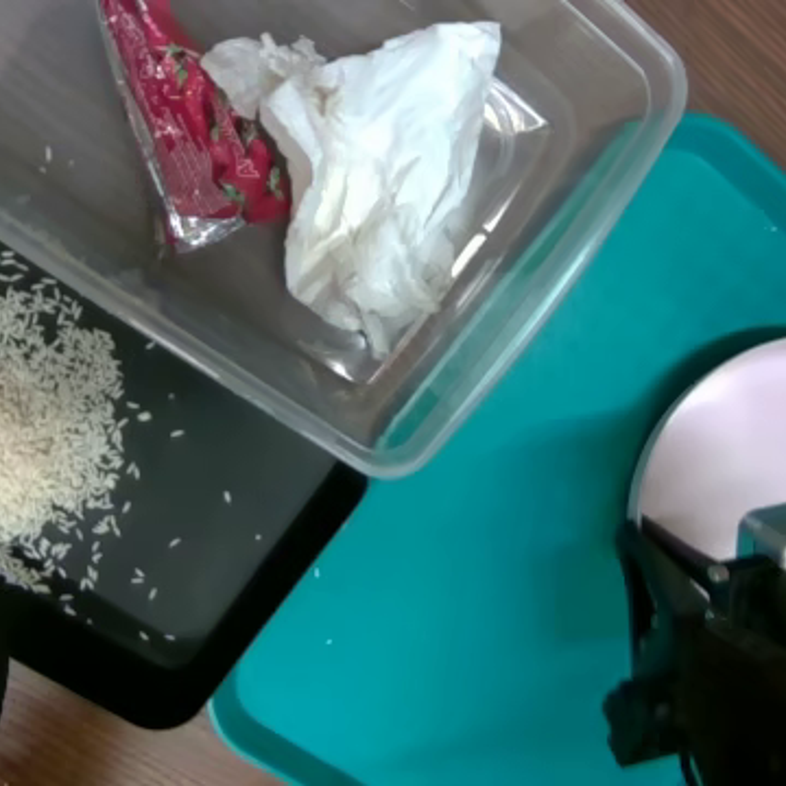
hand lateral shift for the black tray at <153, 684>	left 10.6 centimetres
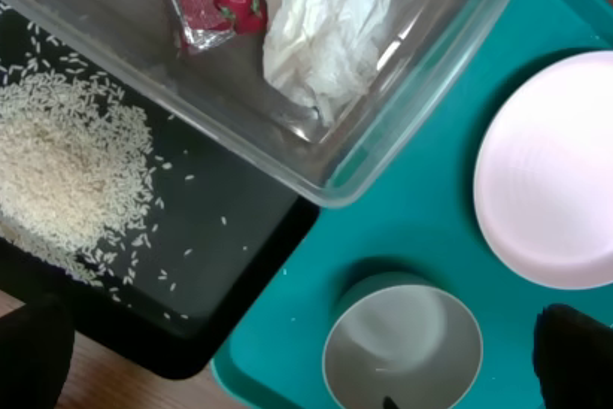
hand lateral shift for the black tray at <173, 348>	left 10.6 centimetres
